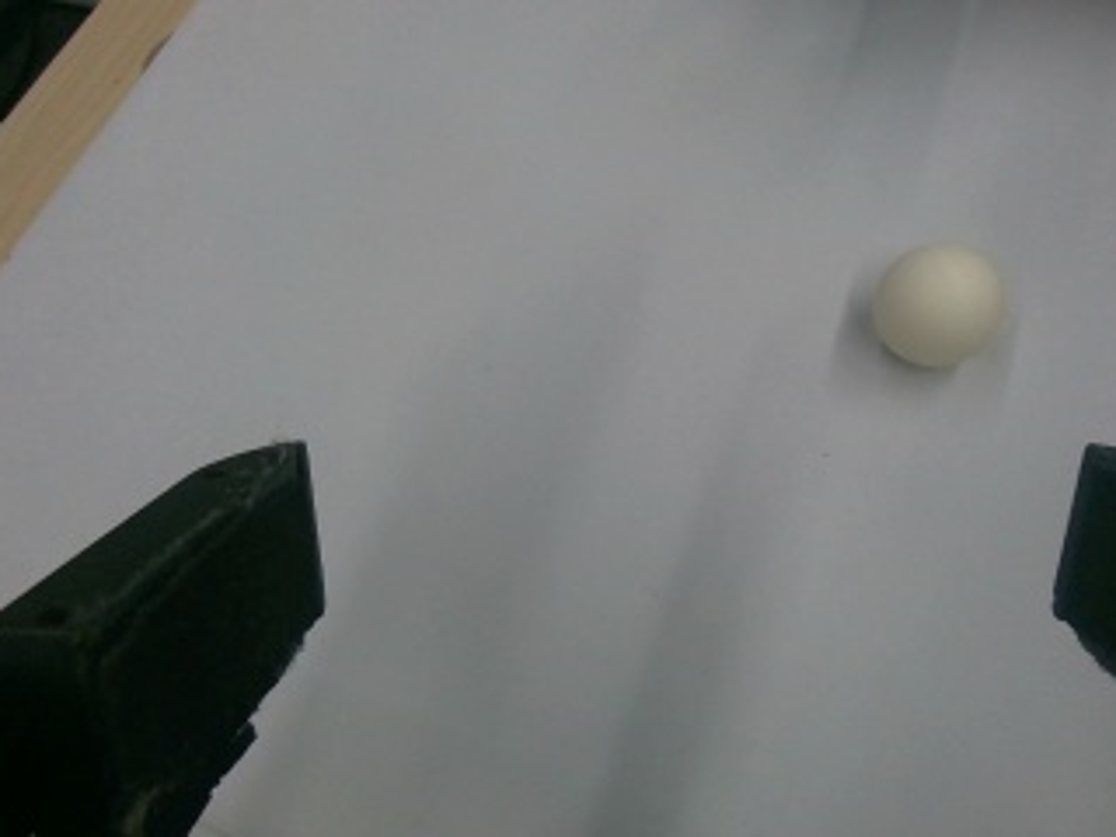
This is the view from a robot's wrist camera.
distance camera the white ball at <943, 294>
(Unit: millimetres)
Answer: 233
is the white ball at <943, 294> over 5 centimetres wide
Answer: no
